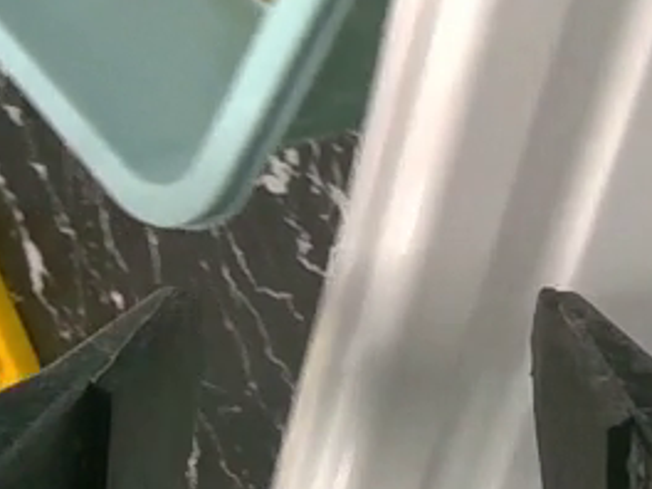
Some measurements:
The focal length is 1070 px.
<question>Answer this for the image: the spot at pixel (18, 440) closer to the camera than the spot at pixel (430, 401)?</question>
<answer>Yes</answer>
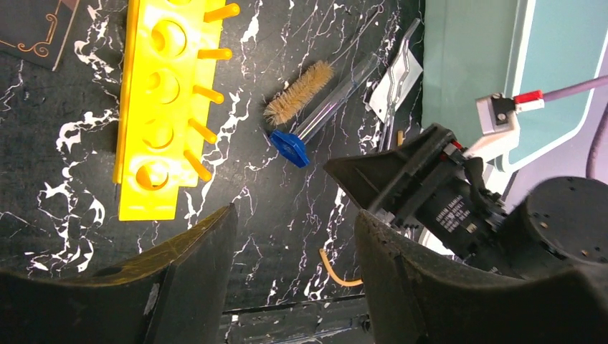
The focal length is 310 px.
<question>Answer this for the image: the spot at pixel (501, 192) closer to the camera than the spot at pixel (304, 298)?</question>
<answer>No</answer>
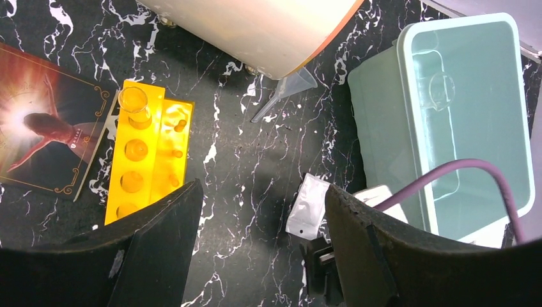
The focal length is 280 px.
<question>Answer this for the image: the spot at pixel (373, 45) closer to the camera than the spot at pixel (335, 203)?</question>
<answer>No</answer>
